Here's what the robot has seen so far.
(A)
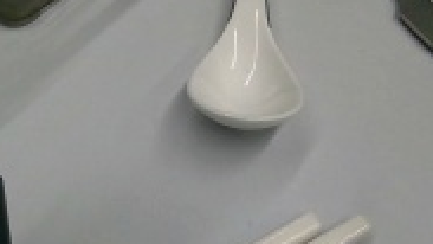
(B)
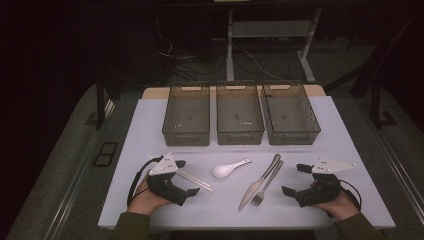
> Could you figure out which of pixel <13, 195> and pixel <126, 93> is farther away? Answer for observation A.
Pixel <126, 93>, I'd say.
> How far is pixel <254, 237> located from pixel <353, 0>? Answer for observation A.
Straight line: 147 millimeters.
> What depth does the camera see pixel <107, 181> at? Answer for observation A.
About 181 millimeters from the camera.
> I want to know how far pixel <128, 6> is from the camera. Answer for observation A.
Roughly 249 millimeters.
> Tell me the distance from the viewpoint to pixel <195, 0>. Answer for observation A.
Approximately 254 millimeters.
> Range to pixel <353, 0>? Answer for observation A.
Pixel <353, 0> sits about 263 millimeters away.
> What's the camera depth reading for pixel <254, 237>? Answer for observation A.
Roughly 170 millimeters.
